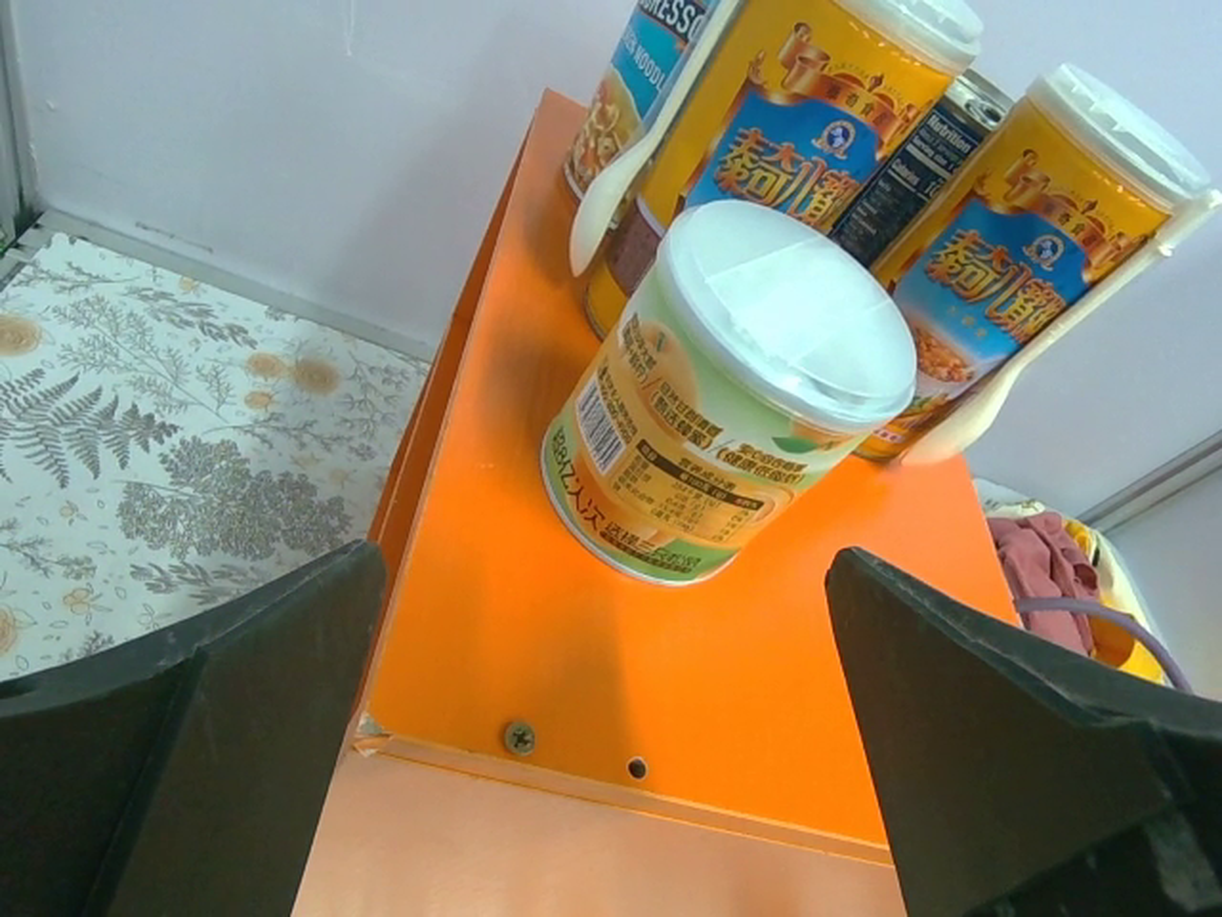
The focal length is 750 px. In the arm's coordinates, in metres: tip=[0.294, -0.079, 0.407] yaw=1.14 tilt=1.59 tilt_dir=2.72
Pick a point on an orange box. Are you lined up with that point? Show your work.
Orange box: pixel (711, 679)
Spot straight below the gripper: (502, 669)
Error right in the image ≈ 0.062 m
Error up in the image ≈ 0.011 m
Image right, in the arm's axes = (cos(yaw), sin(yaw)) = (cos(1.14), sin(1.14)) = (0.418, 0.909)
Image up, in the arm's axes = (-sin(yaw), cos(yaw)) = (-0.909, 0.418)
Move = error right × image right + error up × image up = 0.062 × (0.418, 0.909) + 0.011 × (-0.909, 0.418) = (0.016, 0.061) m
New position = tip + move = (0.294, -0.079) + (0.016, 0.061) = (0.310, -0.018) m
Length of the move = √(0.016² + 0.061²) = 0.063 m
Lined up (within 0.02 m)? 0.063 ≥ 0.02, so no
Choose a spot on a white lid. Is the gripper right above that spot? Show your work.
White lid: pixel (795, 319)
Spot straight below the gripper: (502, 669)
Error right in the image ≈ 0.034 m
Error up in the image ≈ 0.058 m
Image right, in the arm's axes = (cos(yaw), sin(yaw)) = (cos(1.14), sin(1.14)) = (0.418, 0.909)
Image up, in the arm's axes = (-sin(yaw), cos(yaw)) = (-0.909, 0.418)
Move = error right × image right + error up × image up = 0.034 × (0.418, 0.909) + 0.058 × (-0.909, 0.418) = (-0.039, 0.055) m
New position = tip + move = (0.294, -0.079) + (-0.039, 0.055) = (0.255, -0.024) m
Length of the move = √((-0.039)² + 0.055²) = 0.067 m
Lined up (within 0.02 m)? 0.067 ≥ 0.02, so no
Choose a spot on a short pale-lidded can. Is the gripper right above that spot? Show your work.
Short pale-lidded can: pixel (757, 354)
Spot straight below the gripper: (502, 669)
Error right in the image ≈ 0.024 m
Error up in the image ≈ 0.044 m
Image right, in the arm's axes = (cos(yaw), sin(yaw)) = (cos(1.14), sin(1.14)) = (0.418, 0.909)
Image up, in the arm's axes = (-sin(yaw), cos(yaw)) = (-0.909, 0.418)
Move = error right × image right + error up × image up = 0.024 × (0.418, 0.909) + 0.044 × (-0.909, 0.418) = (-0.030, 0.040) m
New position = tip + move = (0.294, -0.079) + (-0.030, 0.040) = (0.264, -0.039) m
Length of the move = √((-0.030)² + 0.040²) = 0.050 m
Lined up (within 0.02 m)? 0.050 ≥ 0.02, so no
